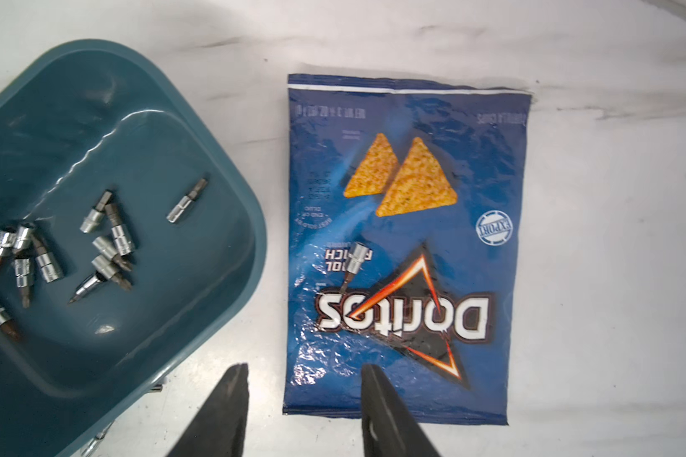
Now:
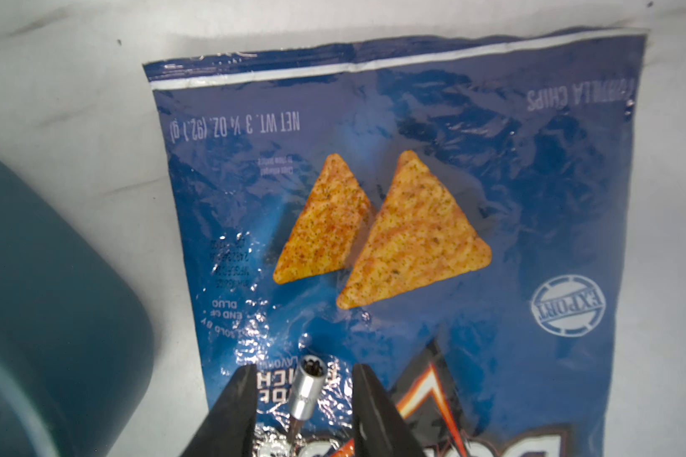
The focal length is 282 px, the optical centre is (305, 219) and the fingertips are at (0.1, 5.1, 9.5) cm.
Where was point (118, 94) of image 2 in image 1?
[259, 88]
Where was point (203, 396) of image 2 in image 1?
[287, 267]
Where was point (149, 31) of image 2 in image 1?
[284, 56]
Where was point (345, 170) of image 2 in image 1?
[386, 141]
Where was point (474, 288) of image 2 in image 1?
[447, 214]
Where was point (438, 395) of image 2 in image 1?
[425, 270]
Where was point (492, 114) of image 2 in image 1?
[460, 123]
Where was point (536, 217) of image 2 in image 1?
[480, 179]
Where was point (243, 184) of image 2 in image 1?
[332, 143]
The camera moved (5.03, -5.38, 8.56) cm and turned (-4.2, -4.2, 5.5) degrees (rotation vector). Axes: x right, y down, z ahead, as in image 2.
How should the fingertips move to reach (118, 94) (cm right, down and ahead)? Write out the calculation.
Match in image 1: (259, 88)
Lens distortion: small
Without the rotation = (259, 88) rotated by (4.2, 4.2, -5.5) degrees = (265, 68)
Disparity in x = 265 - 118 = 147 px
Pixels from centre = 265 - 305 = -40 px
Depth = (focal length · move right - pixels from centre · move ahead) / disparity = (282 · 5.03 - (-40) · 8.56) / 147 = (1418.46 - (-342.4)) / 147 = 1760.86 / 147 = 12.0 cm
Right of the camera ≈ -8.0 cm
Down from the camera ≈ -5.0 cm
From the fingertips = (right, down, depth) - fingertips = (-8.0, -5.0, 12.0) - (0.1, 5.1, 9.5) = (-8.1, -10.1, 2.5) cm
Is that point where the fingertips would close? no
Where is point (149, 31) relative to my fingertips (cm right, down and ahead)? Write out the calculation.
Match in image 1: (284, 56)
Lens distortion: small
Without the rotation = (284, 56) rotated by (4.2, 4.2, -5.5) degrees = (287, 30)
Disparity in x = 287 - 149 = 138 px
Pixels from centre = 287 - 305 = -18 px
Depth = (focal length · move right - pixels from centre · move ahead) / disparity = (282 · 5.03 - (-18) · 8.56) / 138 = (1418.46 - (-154.08)) / 138 = 1572.54 / 138 = 11.4 cm
Right of the camera ≈ -6.3 cm
Down from the camera ≈ -7.1 cm
From the fingertips = (right, down, depth) - fingertips = (-6.3, -7.1, 11.4) - (0.1, 5.1, 9.5) = (-6.4, -12.2, 1.9) cm
Is that point where the fingertips would close? no
